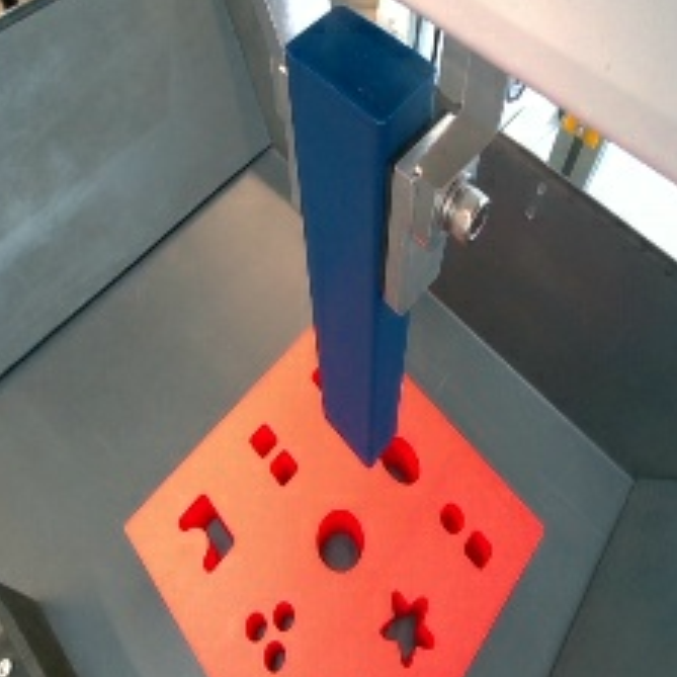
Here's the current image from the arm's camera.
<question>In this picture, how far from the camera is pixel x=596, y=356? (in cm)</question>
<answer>roughly 42 centimetres</answer>
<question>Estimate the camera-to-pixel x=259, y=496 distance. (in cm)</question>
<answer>roughly 37 centimetres</answer>
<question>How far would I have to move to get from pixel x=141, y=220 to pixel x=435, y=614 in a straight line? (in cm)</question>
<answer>roughly 42 centimetres</answer>
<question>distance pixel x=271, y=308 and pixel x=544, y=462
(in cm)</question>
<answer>roughly 29 centimetres</answer>
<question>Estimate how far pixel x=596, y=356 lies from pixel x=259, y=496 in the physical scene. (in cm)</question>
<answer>roughly 30 centimetres</answer>
